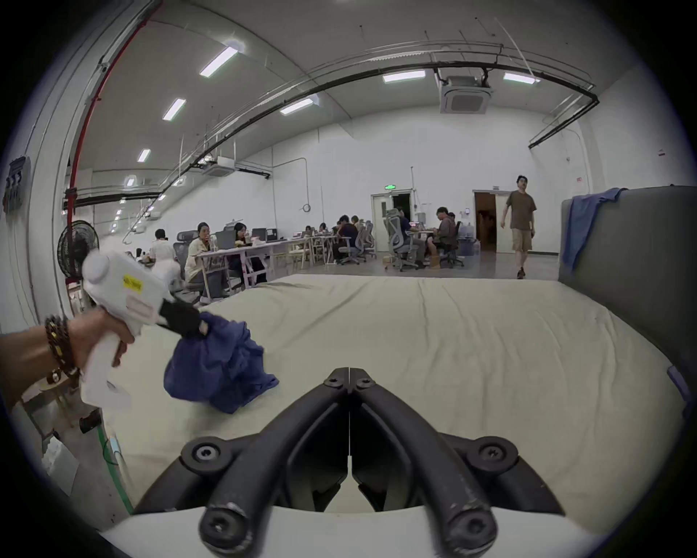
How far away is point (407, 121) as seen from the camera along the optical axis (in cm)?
570.6

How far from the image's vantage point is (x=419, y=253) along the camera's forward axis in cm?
402.1

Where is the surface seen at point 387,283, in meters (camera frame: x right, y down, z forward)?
(0.222, 0.023, 1.168)

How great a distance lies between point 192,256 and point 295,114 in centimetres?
661.6

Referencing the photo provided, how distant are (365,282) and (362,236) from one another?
4.19m

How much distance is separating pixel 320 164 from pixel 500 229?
7.06m

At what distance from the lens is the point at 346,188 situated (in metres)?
7.17

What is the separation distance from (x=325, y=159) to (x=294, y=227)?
308.9 cm

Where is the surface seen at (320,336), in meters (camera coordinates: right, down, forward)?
(-0.086, 0.175, 0.610)

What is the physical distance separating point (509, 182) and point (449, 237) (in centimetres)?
418.9

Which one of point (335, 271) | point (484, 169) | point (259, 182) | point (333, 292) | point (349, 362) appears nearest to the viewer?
point (349, 362)

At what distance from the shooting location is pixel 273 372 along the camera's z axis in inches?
17.42

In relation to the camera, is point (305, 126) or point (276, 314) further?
point (305, 126)

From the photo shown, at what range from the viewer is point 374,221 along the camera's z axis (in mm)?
7128

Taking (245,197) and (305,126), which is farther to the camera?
(245,197)

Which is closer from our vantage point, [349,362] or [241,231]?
[349,362]

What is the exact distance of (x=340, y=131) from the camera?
666.6 centimetres

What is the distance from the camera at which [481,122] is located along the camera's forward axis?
4.71 metres

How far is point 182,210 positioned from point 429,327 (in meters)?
12.04

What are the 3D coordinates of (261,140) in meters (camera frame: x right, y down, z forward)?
(-3.747, -6.003, 7.128)

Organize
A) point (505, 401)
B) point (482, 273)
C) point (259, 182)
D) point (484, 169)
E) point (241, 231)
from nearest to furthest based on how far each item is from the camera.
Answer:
1. point (505, 401)
2. point (241, 231)
3. point (482, 273)
4. point (484, 169)
5. point (259, 182)

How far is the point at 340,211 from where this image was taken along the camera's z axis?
748.4 cm

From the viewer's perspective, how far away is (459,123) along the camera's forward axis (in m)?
5.04
